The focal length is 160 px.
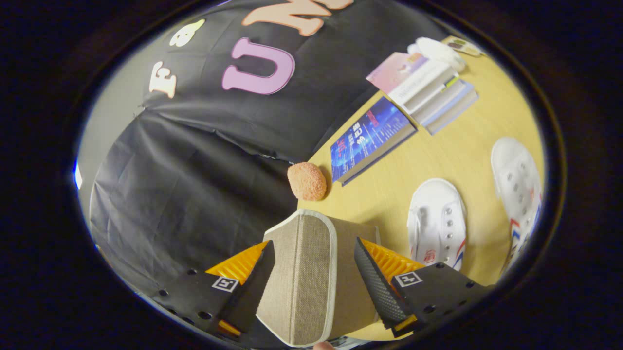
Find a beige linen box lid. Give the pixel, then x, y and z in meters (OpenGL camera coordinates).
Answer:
(302, 262), at (-0.015, -0.108, -0.163)

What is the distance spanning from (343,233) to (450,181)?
0.194m

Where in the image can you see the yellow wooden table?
[453, 150]

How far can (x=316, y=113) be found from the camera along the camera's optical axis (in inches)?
25.23

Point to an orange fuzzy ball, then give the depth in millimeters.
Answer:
(306, 181), 486 millimeters

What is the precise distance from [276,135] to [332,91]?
1.252ft

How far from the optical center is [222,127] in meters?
0.721

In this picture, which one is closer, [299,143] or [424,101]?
[424,101]

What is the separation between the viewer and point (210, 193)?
0.645 metres

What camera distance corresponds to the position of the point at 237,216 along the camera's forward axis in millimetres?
663

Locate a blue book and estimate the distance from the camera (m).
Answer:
(372,138), 0.347 m

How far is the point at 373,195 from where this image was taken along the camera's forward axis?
1.086 feet

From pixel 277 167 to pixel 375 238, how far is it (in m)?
0.717

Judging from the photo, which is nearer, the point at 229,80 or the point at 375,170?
the point at 375,170

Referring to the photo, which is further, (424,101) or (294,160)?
(294,160)

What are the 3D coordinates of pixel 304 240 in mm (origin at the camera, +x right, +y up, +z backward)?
(-13, -83, -182)

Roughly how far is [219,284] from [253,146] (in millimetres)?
880

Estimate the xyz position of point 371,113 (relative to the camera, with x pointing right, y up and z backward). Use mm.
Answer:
(158, 221, -396)

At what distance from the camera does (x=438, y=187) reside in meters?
0.169

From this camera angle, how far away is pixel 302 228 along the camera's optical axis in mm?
192

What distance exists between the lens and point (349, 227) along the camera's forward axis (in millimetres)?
234
